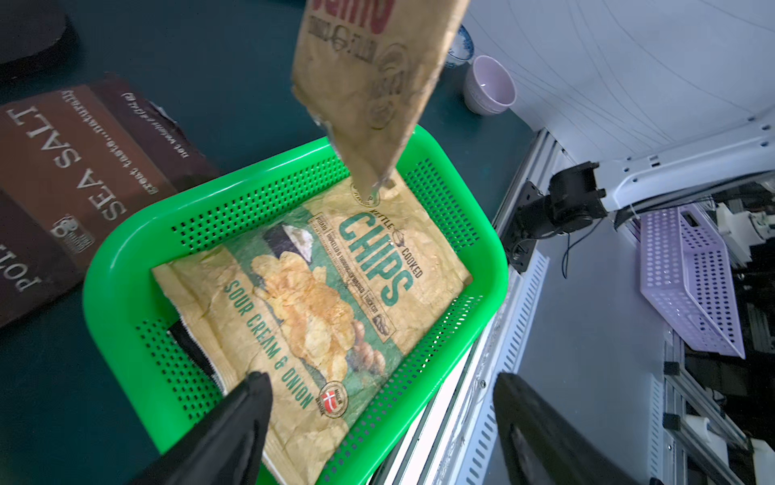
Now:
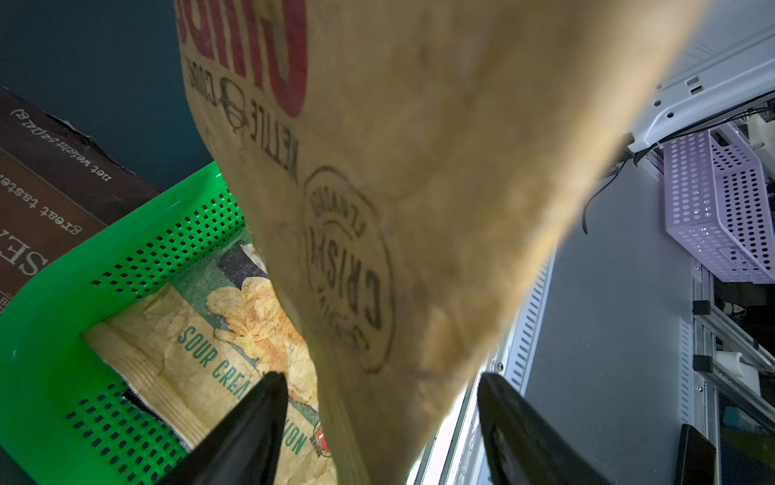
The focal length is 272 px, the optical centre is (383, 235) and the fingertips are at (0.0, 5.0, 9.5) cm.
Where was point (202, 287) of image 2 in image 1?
[249, 251]
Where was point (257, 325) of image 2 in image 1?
[287, 292]
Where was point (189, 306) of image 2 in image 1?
[237, 264]
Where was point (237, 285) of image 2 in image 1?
[277, 256]
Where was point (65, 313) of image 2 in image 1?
[147, 248]
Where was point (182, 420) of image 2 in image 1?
[216, 356]
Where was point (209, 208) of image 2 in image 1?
[265, 191]
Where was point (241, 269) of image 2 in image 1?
[281, 244]
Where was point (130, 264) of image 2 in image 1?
[199, 222]
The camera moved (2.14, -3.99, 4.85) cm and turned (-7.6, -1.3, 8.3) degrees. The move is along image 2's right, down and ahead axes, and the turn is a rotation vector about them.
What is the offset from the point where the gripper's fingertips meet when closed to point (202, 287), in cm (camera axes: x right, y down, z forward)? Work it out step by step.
Same point in image 1: (249, 251)
Lens distortion: small
Without the rotation = (249, 251) rotated by (7.6, 1.3, -8.3) degrees = (258, 234)
Disparity in x = 258 - 202 = 56 px
Pixels from centre = 258 - 383 = -125 px
Depth = (focal length · move right - pixels from centre · move ahead) / disparity = (272 · 2.14 - (-125) · 4.85) / 56 = (582.08 - (-606.25)) / 56 = 1188.33 / 56 = 21.2 cm
Right of the camera ≈ -14.1 cm
Down from the camera ≈ 3.8 cm
Offset = (right, down, depth) - fingertips = (-14.1, 3.8, 21.2) - (0.0, 5.0, 9.5) = (-14.1, -1.2, 11.7) cm
Would the fingertips close on that exact spot? no
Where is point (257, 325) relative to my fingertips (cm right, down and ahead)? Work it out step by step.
Same point in image 1: (287, 292)
Lens distortion: small
Without the rotation = (287, 292) rotated by (7.6, 1.3, -8.3) degrees = (302, 267)
Disparity in y = 267 - 325 = -58 px
Pixels from centre = 267 - 235 = 32 px
Depth = (focal length · move down - pixels from centre · move ahead) / disparity = (272 · (-3.99) - 32 · 4.85) / (-58) = (-1085.28 - 155.2) / (-58) = -1240.48 / (-58) = 21.4 cm
Right of the camera ≈ -9.9 cm
Down from the camera ≈ 6.7 cm
Offset = (right, down, depth) - fingertips = (-9.9, 6.7, 21.4) - (0.0, 5.0, 9.5) = (-9.9, 1.7, 11.9) cm
Would the fingertips close on that exact spot? no
